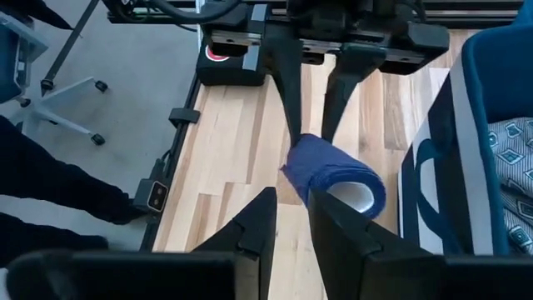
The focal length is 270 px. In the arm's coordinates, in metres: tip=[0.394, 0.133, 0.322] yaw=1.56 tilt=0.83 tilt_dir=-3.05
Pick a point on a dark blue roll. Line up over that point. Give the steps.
Dark blue roll: pixel (321, 167)
Going straight down, the gripper lands at: (296, 262)
Gap right in the image ≈ 0.015 m
Gap up in the image ≈ 0.022 m
Image right, in the arm's axes = (cos(yaw), sin(yaw)) = (cos(1.56), sin(1.56)) = (0.011, 1.000)
Image up, in the arm's axes = (-sin(yaw), cos(yaw)) = (-1.000, 0.011)
Move = gap right × image right + gap up × image up = 0.015 × (0.011, 1.000) + 0.022 × (-1.000, 0.011) = (-0.022, 0.015) m
Target = tip + move = (0.394, 0.133) + (-0.022, 0.015) = (0.372, 0.148) m
Distance to move = √((-0.022)² + 0.015²) = 0.027 m
Lined up to begin with (within 0.02 m)? 0.027 ≥ 0.02, so no
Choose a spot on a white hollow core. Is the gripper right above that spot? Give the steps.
White hollow core: pixel (352, 192)
Going straight down, the gripper lands at: (296, 262)
Gap right in the image ≈ 0.029 m
Gap up in the image ≈ 0.009 m
Image right, in the arm's axes = (cos(yaw), sin(yaw)) = (cos(1.56), sin(1.56)) = (0.011, 1.000)
Image up, in the arm's axes = (-sin(yaw), cos(yaw)) = (-1.000, 0.011)
Move = gap right × image right + gap up × image up = 0.029 × (0.011, 1.000) + 0.009 × (-1.000, 0.011) = (-0.009, 0.029) m
Target = tip + move = (0.394, 0.133) + (-0.009, 0.029) = (0.385, 0.162) m
Distance to move = √((-0.009)² + 0.029²) = 0.030 m
Lined up (within 0.02 m)? 0.030 ≥ 0.02, so no
